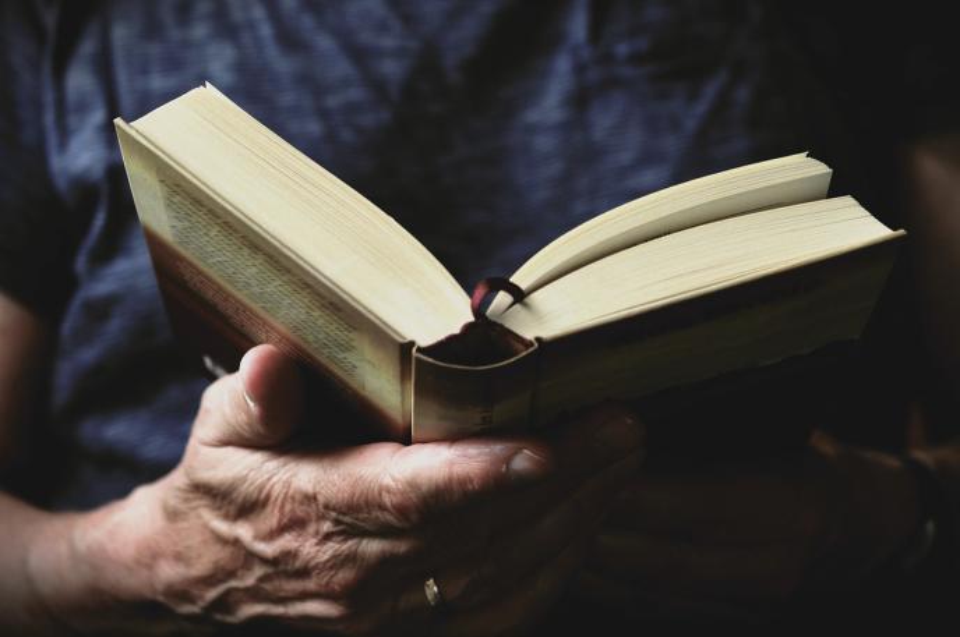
the book spine at (472, 396) distance from the spot at pixel (187, 498): 6.5 inches.
distance the spot at pixel (235, 156) to the book at (511, 325): 4.3 inches.
depth of the spot at pixel (187, 498): 20.4 inches.
camera range to the book spine at (472, 396): 16.1 inches.
